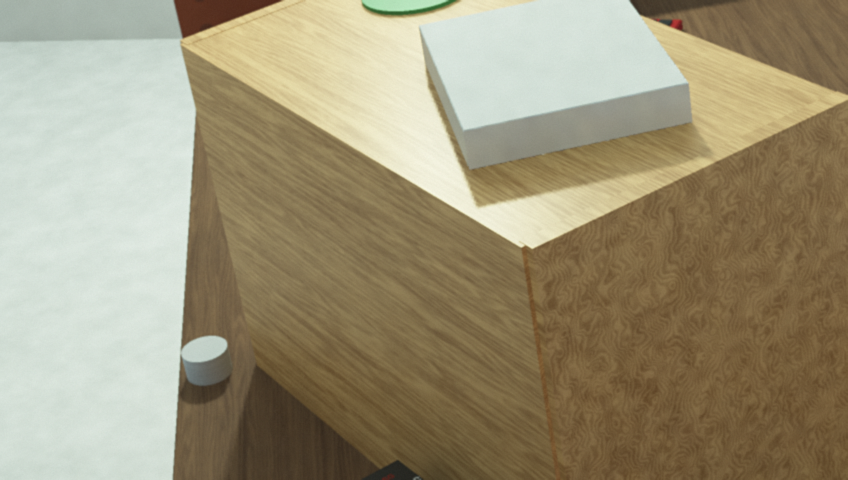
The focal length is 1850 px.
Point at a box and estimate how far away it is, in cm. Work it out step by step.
Pixel: (551, 78)
Edges: (440, 98), (664, 50)
Apparent size = √((664 - 440)² + (98 - 50)²) = 229 px
Real size ≈ 16.6 cm
Distance = focal length · real size / apparent size = 1850 · 16.6 / 229 = 134.1 cm
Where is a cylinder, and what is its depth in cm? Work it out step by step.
Pixel: (207, 360)
Edges: (184, 366), (229, 354)
Apparent size = √((229 - 184)² + (366 - 354)²) = 47 px
Real size ≈ 4.3 cm
Distance = focal length · real size / apparent size = 1850 · 4.3 / 47 = 169.3 cm
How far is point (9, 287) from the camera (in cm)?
344.1
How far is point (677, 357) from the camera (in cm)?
129.1
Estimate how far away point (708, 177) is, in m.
1.247
